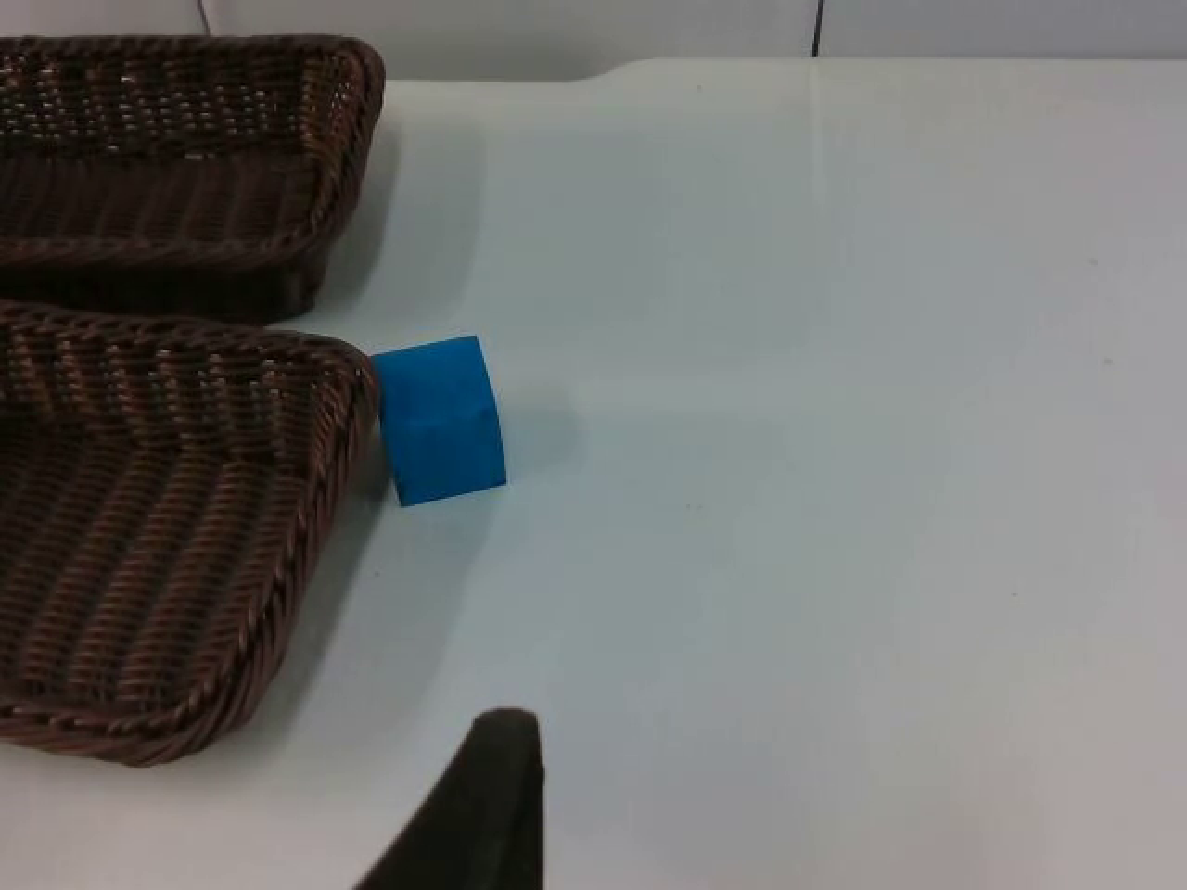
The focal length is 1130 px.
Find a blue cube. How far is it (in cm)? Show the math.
Pixel: (438, 416)
Edge pixels: (424, 345), (453, 494)
Size in pixels = √((453 - 424)² + (494 - 345)²) = 152 px
True size ≈ 6.7 cm
Distance from the camera = focal length · true size / size in pixels = 1130 · 6.7 / 152 = 49.8 cm
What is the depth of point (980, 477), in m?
0.500
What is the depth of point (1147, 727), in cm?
42.0
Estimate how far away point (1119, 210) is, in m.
0.617
